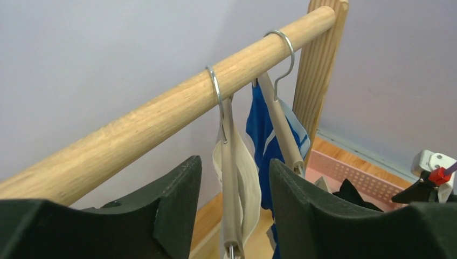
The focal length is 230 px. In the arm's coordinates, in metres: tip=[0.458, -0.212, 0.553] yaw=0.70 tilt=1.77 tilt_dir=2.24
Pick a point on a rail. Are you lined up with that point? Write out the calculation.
Rail: at (161, 118)
Spot straight below the gripper: (240, 206)
Offset right in the image ≈ -0.041 m
Offset up in the image ≈ 0.014 m
Image right, in the arm's axes = (cos(yaw), sin(yaw)) = (cos(0.70), sin(0.70)) = (0.765, 0.644)
Image up, in the arm's axes = (-sin(yaw), cos(yaw)) = (-0.644, 0.765)
Move = offset right × image right + offset up × image up = -0.041 × (0.765, 0.644) + 0.014 × (-0.644, 0.765) = (-0.040, -0.016) m
Target = tip + move = (0.458, -0.212) + (-0.040, -0.016) = (0.418, -0.228) m
Length of the move = √((-0.040)² + (-0.016)²) = 0.043 m
Lined up (within 0.02 m)? 0.043 ≥ 0.02, so no
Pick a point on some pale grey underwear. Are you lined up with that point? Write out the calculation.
Pale grey underwear: at (252, 184)
Spot straight below the gripper: (240, 206)
Offset right in the image ≈ 0.010 m
Offset up in the image ≈ 0.036 m
Image right, in the arm's axes = (cos(yaw), sin(yaw)) = (cos(0.70), sin(0.70)) = (0.765, 0.644)
Image up, in the arm's axes = (-sin(yaw), cos(yaw)) = (-0.644, 0.765)
Move = offset right × image right + offset up × image up = 0.010 × (0.765, 0.644) + 0.036 × (-0.644, 0.765) = (-0.016, 0.034) m
Target = tip + move = (0.458, -0.212) + (-0.016, 0.034) = (0.442, -0.178) m
Length of the move = √((-0.016)² + 0.034²) = 0.038 m
Lined up (within 0.02 m)? 0.038 ≥ 0.02, so no
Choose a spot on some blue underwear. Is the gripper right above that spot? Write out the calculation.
Blue underwear: at (264, 135)
Spot straight below the gripper: (240, 206)
Offset right in the image ≈ 0.033 m
Offset up in the image ≈ 0.206 m
Image right, in the arm's axes = (cos(yaw), sin(yaw)) = (cos(0.70), sin(0.70)) = (0.765, 0.644)
Image up, in the arm's axes = (-sin(yaw), cos(yaw)) = (-0.644, 0.765)
Move = offset right × image right + offset up × image up = 0.033 × (0.765, 0.644) + 0.206 × (-0.644, 0.765) = (-0.107, 0.179) m
Target = tip + move = (0.458, -0.212) + (-0.107, 0.179) = (0.351, -0.033) m
Length of the move = √((-0.107)² + 0.179²) = 0.209 m
Lined up (within 0.02 m)? 0.209 ≥ 0.02, so no
